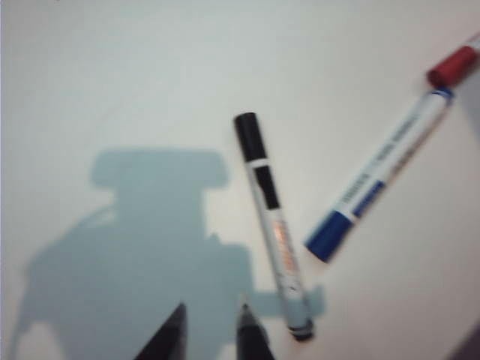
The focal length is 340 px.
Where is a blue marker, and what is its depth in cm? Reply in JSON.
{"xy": [402, 144], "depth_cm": 22.4}
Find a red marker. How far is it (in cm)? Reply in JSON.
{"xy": [451, 70], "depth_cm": 23.2}
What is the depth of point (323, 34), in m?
0.243
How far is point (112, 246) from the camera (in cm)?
22.1
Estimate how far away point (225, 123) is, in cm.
23.3
